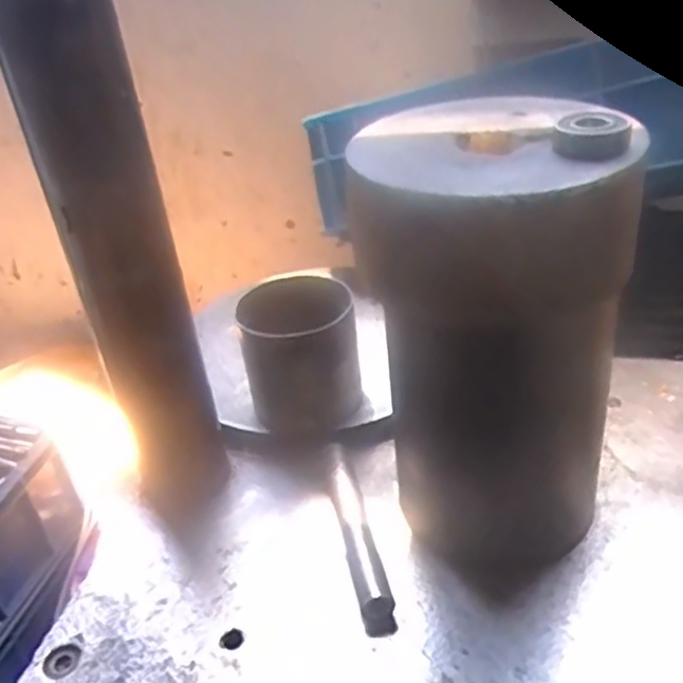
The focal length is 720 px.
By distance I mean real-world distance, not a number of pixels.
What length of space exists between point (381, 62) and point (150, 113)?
31.7cm

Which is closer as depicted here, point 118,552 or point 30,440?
point 118,552

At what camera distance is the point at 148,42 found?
0.966m

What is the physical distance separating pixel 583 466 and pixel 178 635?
0.855ft

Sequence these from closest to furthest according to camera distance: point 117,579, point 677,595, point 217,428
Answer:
point 677,595, point 117,579, point 217,428

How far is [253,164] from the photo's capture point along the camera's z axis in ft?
3.457

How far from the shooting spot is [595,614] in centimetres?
41.4

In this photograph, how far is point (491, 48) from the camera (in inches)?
25.94

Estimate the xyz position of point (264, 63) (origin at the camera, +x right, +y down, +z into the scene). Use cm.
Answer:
(-10.5, -38.0, 98.9)

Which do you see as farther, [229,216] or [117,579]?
[229,216]

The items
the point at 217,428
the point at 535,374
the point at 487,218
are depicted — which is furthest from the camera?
the point at 217,428

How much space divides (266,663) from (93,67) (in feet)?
1.117

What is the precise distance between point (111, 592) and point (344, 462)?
17.6cm

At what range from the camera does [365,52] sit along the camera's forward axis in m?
0.937

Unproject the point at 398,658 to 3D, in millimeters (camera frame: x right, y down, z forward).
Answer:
(32, 179, 408)

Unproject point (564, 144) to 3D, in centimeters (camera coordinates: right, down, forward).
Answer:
(10.7, -9.5, 34.7)

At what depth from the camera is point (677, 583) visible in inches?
16.83

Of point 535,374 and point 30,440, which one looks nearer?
point 535,374

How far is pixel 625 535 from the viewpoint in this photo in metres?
0.458

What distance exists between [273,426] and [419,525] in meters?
0.141

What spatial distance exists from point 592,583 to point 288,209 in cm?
74.4

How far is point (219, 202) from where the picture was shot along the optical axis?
1048mm

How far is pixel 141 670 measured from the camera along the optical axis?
0.414m
